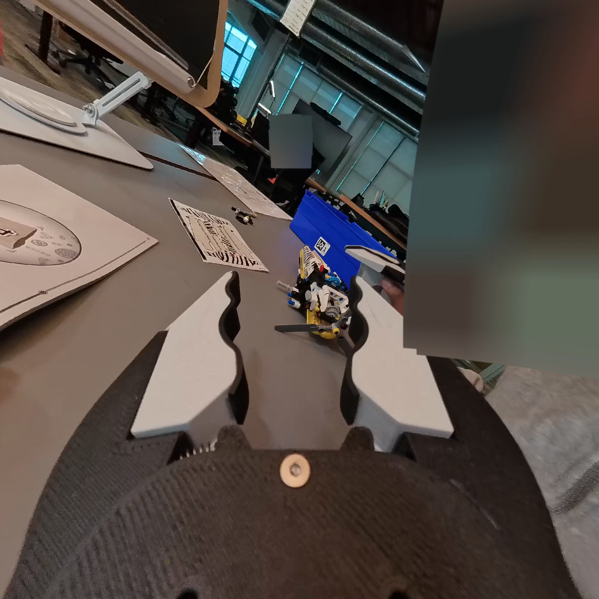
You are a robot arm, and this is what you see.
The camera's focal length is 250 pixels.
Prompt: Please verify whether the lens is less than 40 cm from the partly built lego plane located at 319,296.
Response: Yes.

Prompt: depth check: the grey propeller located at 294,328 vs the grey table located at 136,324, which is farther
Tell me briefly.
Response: The grey propeller is farther.

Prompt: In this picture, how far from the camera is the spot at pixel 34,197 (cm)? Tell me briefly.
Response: The camera is 20.9 cm from the spot at pixel 34,197.

